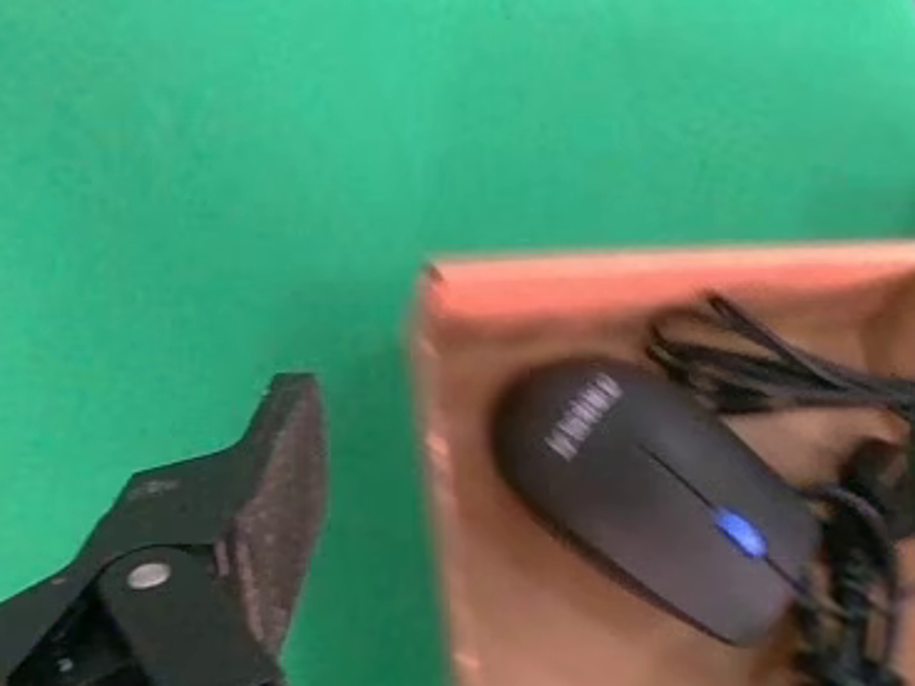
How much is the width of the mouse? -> 57 mm
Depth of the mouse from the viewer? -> 321 mm
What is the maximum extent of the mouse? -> 107 mm
